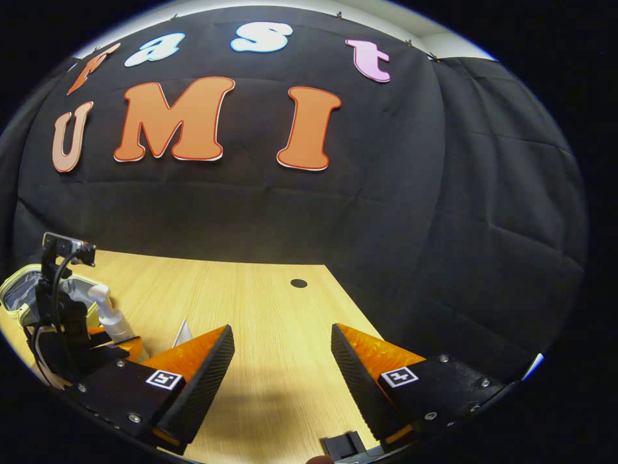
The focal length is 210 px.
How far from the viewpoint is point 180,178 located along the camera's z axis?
0.514 meters

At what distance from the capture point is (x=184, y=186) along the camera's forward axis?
52.8 centimetres

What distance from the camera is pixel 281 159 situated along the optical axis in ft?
1.912

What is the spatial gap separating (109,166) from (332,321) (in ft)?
2.847

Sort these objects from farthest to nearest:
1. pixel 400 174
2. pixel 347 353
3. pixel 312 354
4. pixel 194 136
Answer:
pixel 400 174 → pixel 194 136 → pixel 312 354 → pixel 347 353

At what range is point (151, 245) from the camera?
1.882 feet

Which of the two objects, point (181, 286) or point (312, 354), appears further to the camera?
point (181, 286)

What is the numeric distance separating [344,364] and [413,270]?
78.7cm

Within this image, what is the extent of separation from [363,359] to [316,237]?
0.661 metres

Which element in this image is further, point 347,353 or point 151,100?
point 151,100

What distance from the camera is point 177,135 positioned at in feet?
1.466

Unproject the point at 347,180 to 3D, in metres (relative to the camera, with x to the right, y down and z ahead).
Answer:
(0.136, -0.198, 0.682)

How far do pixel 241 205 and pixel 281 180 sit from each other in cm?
15.3

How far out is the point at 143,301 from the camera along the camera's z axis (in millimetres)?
379

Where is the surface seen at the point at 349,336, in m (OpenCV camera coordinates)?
(0.030, 0.079, 0.121)

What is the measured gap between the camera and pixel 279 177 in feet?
1.993

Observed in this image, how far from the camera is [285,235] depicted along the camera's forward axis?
70.8 cm

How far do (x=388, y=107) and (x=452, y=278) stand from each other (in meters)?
0.733

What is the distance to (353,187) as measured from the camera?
700mm

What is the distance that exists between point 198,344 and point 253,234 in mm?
591

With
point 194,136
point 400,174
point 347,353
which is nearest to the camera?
point 347,353

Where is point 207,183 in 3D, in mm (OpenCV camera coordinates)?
(-297, -167, 548)
